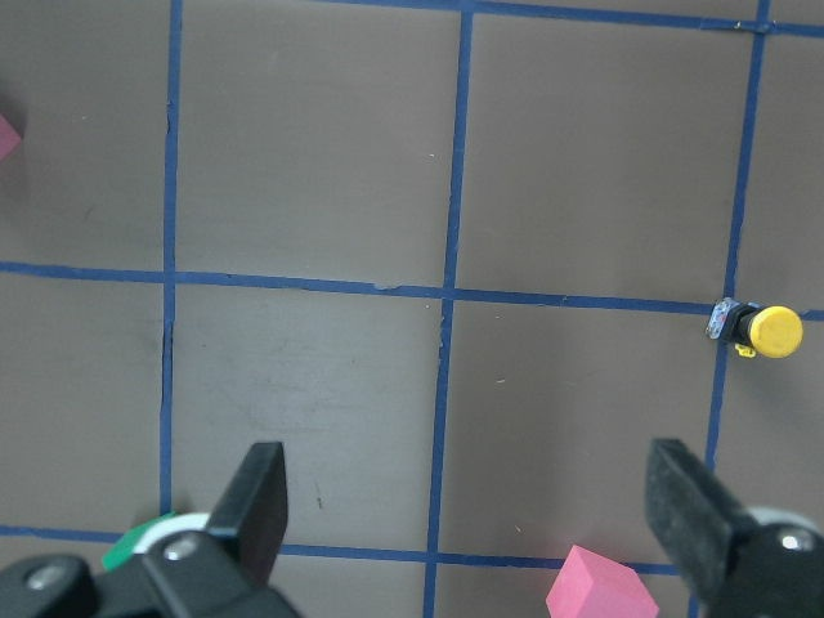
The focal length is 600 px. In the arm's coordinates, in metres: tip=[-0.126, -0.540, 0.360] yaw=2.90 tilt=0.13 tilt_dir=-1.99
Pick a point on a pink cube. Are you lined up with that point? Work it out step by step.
Pink cube: pixel (594, 586)
Going straight down, the gripper lands at: (436, 319)
Error right in the image: about 0.120 m
Error up in the image: about -0.209 m
Image right, in the arm's axes = (cos(yaw), sin(yaw)) = (cos(2.90), sin(2.90)) = (-0.971, 0.239)
Image up, in the arm's axes = (-sin(yaw), cos(yaw)) = (-0.239, -0.971)
Move = error right * image right + error up * image up = 0.120 * (-0.971, 0.239) + (-0.209) * (-0.239, -0.971) = (-0.067, 0.232) m
Goal = tip + move = (-0.126, -0.540) + (-0.067, 0.232) = (-0.193, -0.308) m
Distance to move = sqrt((-0.067)^2 + 0.232^2) = 0.241 m
Lined up (within 0.02 m)? 0.241 >= 0.02, so no
